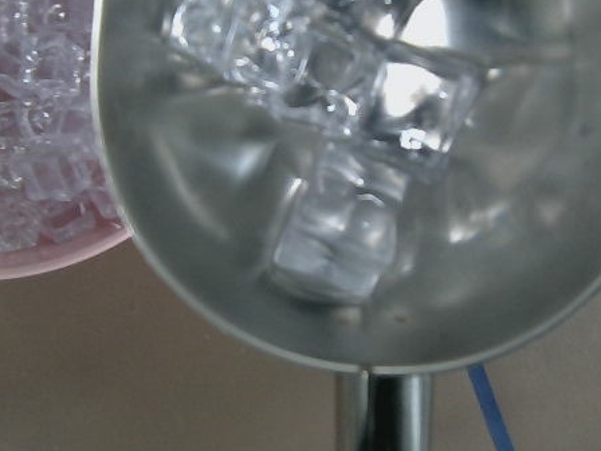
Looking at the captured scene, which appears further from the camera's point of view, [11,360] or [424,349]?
[11,360]

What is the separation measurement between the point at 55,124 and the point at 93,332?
113 mm

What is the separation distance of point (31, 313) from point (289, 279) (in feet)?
0.82

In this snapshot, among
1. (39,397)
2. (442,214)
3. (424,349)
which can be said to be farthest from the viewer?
(39,397)

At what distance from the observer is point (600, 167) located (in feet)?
0.39

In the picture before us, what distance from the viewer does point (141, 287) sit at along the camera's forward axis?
0.33 meters

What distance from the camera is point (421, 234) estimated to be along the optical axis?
12.8 centimetres

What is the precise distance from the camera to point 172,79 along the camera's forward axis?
0.14 metres

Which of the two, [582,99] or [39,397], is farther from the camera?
[39,397]

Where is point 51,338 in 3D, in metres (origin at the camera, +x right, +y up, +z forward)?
(-0.128, -0.058, 0.325)

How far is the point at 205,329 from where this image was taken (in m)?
0.33

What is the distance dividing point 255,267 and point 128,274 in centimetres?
22.9

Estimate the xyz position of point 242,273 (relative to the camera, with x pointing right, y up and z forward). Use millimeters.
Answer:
(-11, -9, 118)

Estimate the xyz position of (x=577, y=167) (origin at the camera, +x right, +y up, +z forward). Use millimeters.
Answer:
(55, 12, 122)

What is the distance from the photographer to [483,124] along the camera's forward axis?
0.453ft

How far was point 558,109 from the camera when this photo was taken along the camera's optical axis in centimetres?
13.3

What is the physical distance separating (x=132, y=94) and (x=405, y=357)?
0.259 feet

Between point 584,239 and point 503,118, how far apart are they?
0.123 feet

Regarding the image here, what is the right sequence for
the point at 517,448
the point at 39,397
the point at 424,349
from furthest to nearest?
the point at 517,448 → the point at 39,397 → the point at 424,349

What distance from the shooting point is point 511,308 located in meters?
0.11

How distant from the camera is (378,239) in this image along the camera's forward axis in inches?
4.95

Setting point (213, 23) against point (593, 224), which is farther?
point (213, 23)

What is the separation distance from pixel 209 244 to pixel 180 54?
0.05m
